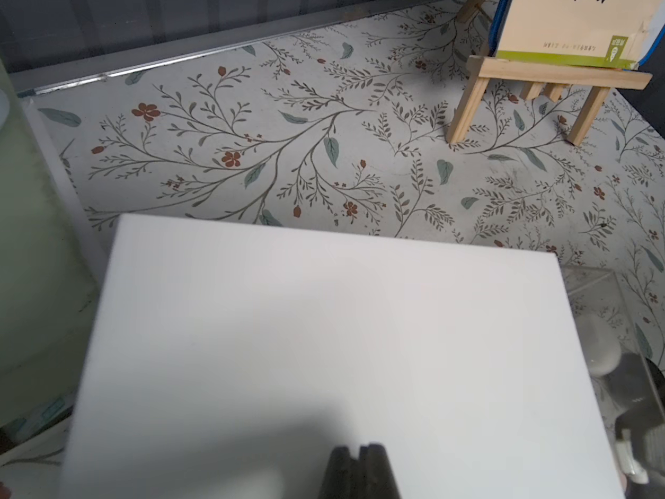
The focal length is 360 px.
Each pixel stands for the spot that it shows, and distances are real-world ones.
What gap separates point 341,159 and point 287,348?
0.250 m

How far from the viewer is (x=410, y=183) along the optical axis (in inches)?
13.34

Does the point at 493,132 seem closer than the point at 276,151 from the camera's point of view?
No

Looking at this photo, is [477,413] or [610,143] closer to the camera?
[477,413]

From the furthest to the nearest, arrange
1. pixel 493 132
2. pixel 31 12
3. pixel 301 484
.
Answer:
pixel 493 132
pixel 31 12
pixel 301 484

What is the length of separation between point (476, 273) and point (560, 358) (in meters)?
0.041

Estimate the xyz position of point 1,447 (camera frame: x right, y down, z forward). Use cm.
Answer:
(-14.6, 8.2, 16.5)

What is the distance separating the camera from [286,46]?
14.79 inches

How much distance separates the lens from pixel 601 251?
0.365 m

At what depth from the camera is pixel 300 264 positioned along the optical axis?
0.383ft

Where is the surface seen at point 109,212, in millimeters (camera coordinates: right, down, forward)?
(-154, -23, 259)

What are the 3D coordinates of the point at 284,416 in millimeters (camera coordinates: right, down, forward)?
(-13, 43, 97)

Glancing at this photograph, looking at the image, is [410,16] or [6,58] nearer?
[6,58]

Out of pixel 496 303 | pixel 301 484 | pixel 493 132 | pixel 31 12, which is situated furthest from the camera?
pixel 493 132

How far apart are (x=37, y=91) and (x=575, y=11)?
1.444 ft

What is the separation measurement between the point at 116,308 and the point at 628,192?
53.4 centimetres

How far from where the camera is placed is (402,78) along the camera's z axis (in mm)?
401

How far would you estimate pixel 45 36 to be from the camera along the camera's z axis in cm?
30.7

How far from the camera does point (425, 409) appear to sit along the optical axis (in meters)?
0.106

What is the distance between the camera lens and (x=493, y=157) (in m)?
0.383

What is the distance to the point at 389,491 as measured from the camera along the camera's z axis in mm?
74

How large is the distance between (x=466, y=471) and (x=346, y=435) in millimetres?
37

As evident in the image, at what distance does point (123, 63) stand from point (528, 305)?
1.187 ft
